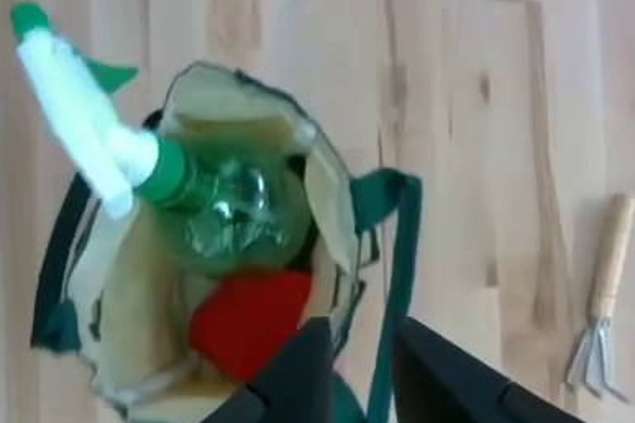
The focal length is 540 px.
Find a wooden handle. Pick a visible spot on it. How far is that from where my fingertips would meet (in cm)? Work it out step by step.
Where the fingertips would meet: at (372, 347), depth ~ 10.9 cm
Wooden handle: at (624, 202), depth ~ 39.3 cm
Forward = object depth - fingertip depth = 39.3 - 10.9 = 28.4 cm
Right of the fingertips ~ 21.3 cm
Down from the fingertips ~ -5.8 cm
Straight-line distance = sqrt(forward**2 + right**2 + down**2) = sqrt(28.4**2 + 21.3**2 + (-5.8)**2) = 36.0 cm
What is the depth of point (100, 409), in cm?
40.7
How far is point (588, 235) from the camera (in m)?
0.41
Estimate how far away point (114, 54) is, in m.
0.41
